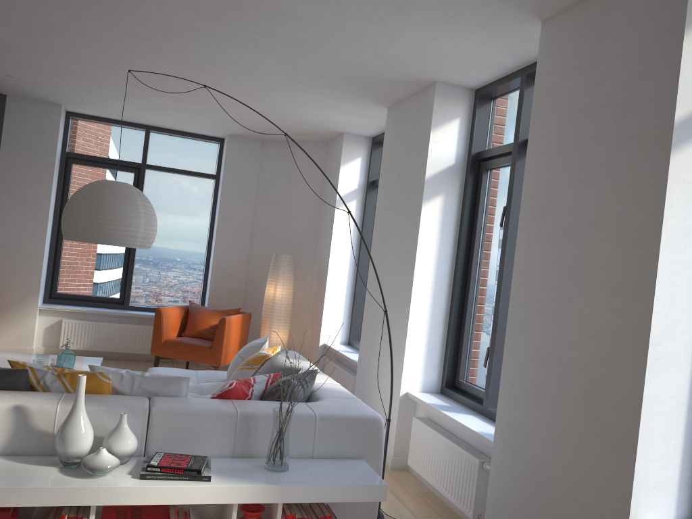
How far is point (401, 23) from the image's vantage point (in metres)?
3.61

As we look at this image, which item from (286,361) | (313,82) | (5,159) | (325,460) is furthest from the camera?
(5,159)

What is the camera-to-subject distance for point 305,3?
3.48 meters

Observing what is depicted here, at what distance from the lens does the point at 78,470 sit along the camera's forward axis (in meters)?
2.59

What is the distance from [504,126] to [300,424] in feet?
8.89

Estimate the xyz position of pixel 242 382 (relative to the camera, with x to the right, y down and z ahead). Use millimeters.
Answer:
(-577, 686, 3335)

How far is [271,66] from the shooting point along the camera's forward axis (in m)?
4.73

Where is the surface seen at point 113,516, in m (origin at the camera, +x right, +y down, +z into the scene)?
(-1.03, 1.14, 2.66)

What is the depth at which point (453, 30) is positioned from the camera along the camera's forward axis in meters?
3.62

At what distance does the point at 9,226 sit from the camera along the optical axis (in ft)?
22.9

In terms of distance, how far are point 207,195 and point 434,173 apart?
4.33 m

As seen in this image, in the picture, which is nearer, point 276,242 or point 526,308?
point 526,308

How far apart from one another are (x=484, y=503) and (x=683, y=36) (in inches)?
105

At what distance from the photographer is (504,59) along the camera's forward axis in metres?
3.99

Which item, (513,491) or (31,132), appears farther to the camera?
(31,132)

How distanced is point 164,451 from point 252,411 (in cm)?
46

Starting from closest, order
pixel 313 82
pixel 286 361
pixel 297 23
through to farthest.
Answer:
pixel 297 23
pixel 286 361
pixel 313 82

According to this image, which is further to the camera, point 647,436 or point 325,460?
point 325,460

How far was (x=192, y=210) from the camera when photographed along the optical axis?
8059 mm

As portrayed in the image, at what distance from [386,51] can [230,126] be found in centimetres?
354

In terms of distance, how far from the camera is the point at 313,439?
10.2 feet

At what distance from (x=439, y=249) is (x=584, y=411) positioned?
6.95 feet

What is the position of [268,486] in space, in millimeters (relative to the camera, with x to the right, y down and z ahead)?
(-345, 1014, 2672)
